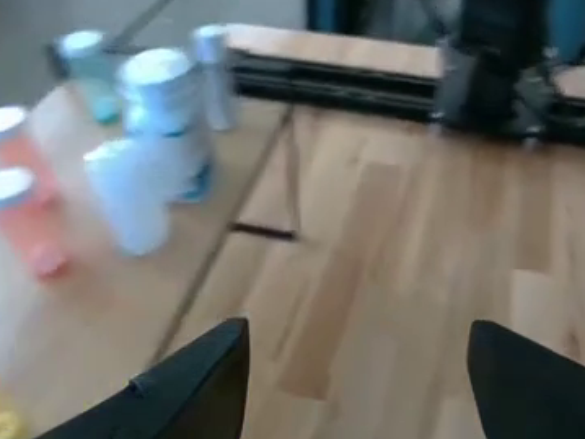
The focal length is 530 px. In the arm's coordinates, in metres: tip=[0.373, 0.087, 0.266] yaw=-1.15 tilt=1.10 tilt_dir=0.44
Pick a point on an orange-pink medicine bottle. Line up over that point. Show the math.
Orange-pink medicine bottle: at (4, 191)
Spot straight below the gripper: below the picture
Error right in the picture: about -0.169 m
Error up in the picture: about 0.138 m
Picture right, in the arm's axes = (cos(yaw), sin(yaw)) = (cos(-1.15), sin(-1.15)) = (0.408, -0.913)
Picture up, in the arm's axes = (-sin(yaw), cos(yaw)) = (0.913, 0.408)
Move = error right * picture right + error up * picture up = -0.169 * (0.408, -0.913) + 0.138 * (0.913, 0.408) = (0.057, 0.211) m
Target = tip + move = (0.373, 0.087) + (0.057, 0.211) = (0.430, 0.298) m
Length of the move = sqrt(0.057^2 + 0.211^2) = 0.219 m
Lined up before the move (within 0.02 m)? 0.219 >= 0.02, so no
